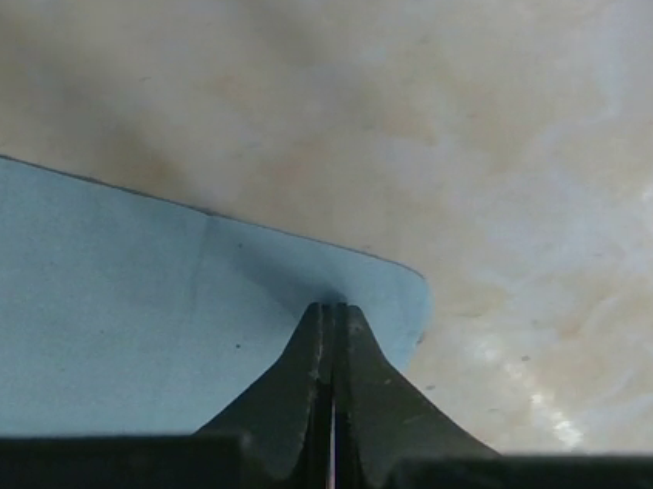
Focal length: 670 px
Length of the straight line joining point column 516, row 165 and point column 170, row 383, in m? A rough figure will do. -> Approx. 0.09m
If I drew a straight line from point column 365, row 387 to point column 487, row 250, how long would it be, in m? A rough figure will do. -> Approx. 0.07m
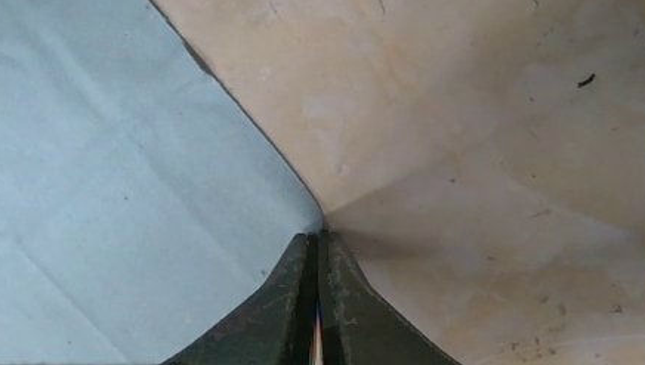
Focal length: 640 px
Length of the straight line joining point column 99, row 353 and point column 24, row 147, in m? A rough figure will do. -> Approx. 0.07m
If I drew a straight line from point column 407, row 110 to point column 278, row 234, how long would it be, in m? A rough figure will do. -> Approx. 0.05m
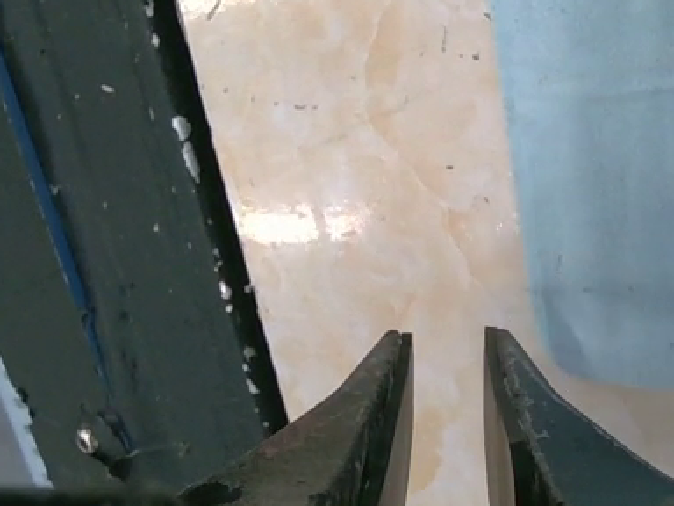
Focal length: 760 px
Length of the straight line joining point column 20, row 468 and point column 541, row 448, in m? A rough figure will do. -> Approx. 0.28m
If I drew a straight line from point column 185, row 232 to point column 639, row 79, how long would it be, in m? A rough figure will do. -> Approx. 0.13m
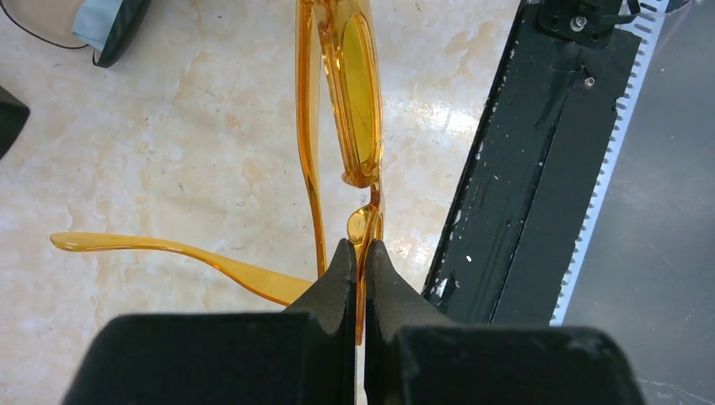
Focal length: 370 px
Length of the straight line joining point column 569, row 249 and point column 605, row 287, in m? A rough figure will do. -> Approx. 0.05m
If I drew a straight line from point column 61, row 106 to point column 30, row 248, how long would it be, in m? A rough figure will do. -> Approx. 0.12m
